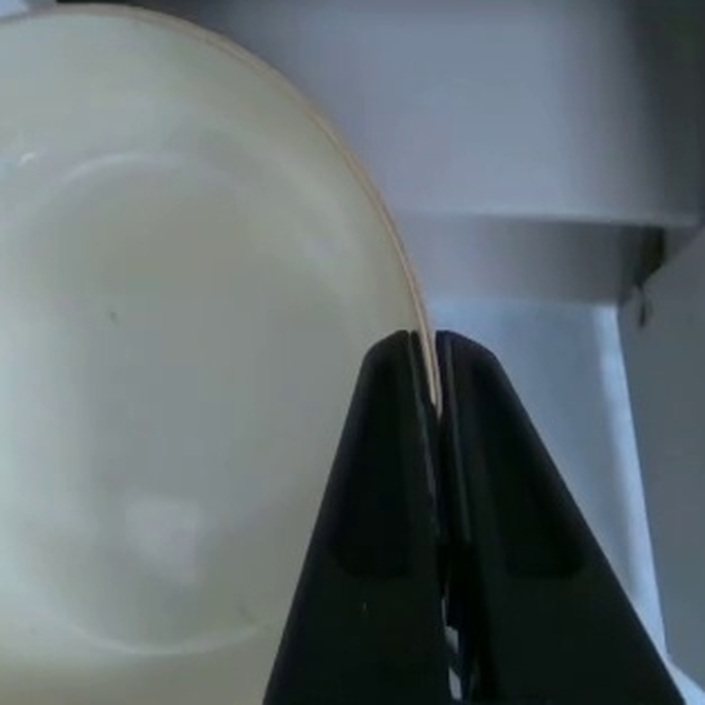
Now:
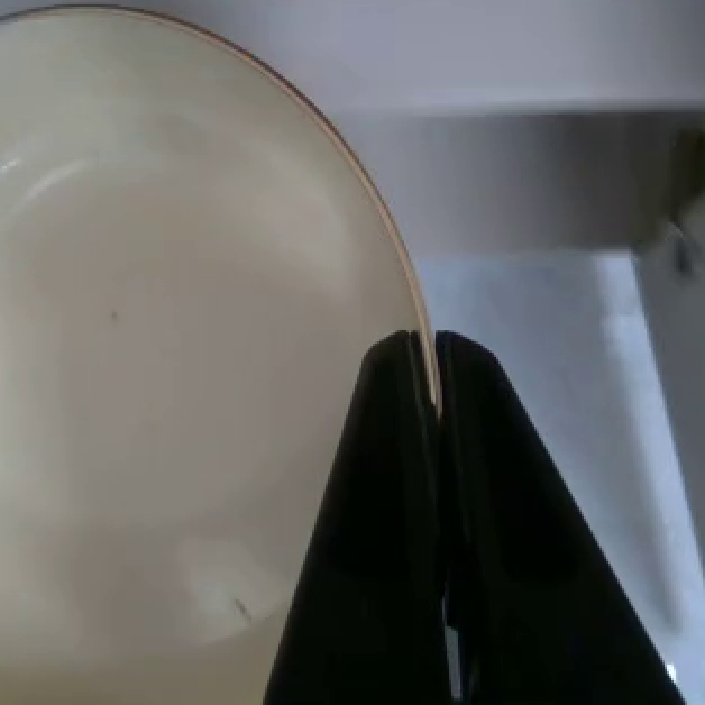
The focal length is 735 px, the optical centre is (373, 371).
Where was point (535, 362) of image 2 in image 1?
[538, 386]
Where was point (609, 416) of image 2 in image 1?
[593, 432]
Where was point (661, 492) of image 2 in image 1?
[630, 495]
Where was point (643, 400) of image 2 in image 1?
[620, 421]
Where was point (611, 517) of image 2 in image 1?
[589, 511]
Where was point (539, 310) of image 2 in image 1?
[545, 346]
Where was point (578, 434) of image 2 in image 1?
[568, 444]
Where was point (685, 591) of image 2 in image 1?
[645, 574]
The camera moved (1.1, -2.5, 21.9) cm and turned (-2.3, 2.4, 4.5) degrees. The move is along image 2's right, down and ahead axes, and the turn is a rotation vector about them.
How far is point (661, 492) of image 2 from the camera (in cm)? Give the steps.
Match in image 1: (630, 495)
Lens distortion: small
Corrected for the turn = (630, 495) rotated by (2.3, -2.4, -4.5) degrees = (602, 444)
Disparity in x = 602 − 661 = -59 px
Pixels from centre = 602 − 373 = 229 px
Depth = (focal length × move right − pixels from centre × move ahead) / disparity = (735 × 1.1 − 229 × 21.9) / (-59) = (808.5 − 5015.1) / (-59) = -4206.6 / (-59) = 71.3 cm
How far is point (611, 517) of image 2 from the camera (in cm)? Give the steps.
Match in image 1: (589, 511)
Lens distortion: small
Corrected for the turn = (589, 511) rotated by (2.3, -2.4, -4.5) degrees = (564, 463)
Disparity in y = 463 − 517 = -54 px
Pixels from centre = 463 − 371 = 92 px
Depth = (focal length × move down − pixels from centre × move ahead) / disparity = (735 × (-2.5) − 92 × 21.9) / (-54) = (-1837.5 − 2014.8) / (-54) = -3852.3 / (-54) = 71.3 cm
